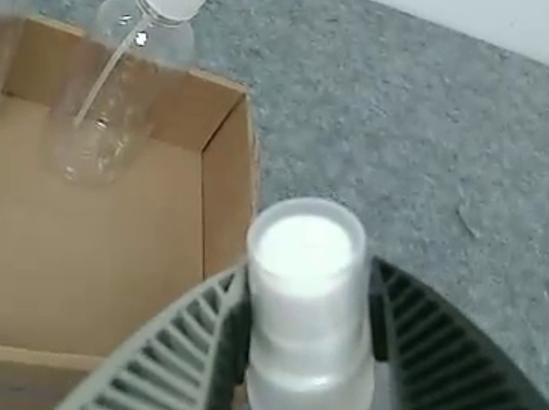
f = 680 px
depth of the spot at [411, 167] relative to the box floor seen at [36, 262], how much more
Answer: 17.6 cm.
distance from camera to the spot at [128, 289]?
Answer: 31.6 cm.
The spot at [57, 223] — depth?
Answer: 31.6 cm.
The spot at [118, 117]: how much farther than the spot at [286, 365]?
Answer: 17.6 cm.
